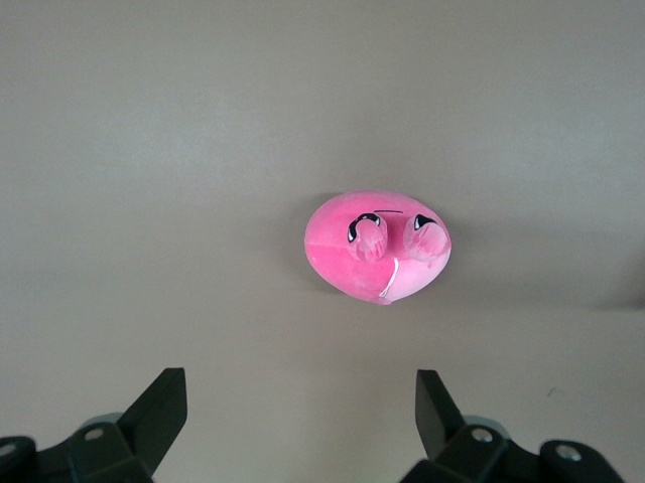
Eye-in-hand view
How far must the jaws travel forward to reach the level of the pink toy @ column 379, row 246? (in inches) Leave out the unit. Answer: 9.8
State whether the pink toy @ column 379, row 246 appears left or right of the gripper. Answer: right
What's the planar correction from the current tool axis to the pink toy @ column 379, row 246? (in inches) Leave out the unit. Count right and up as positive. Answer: [2.6, 1.6]
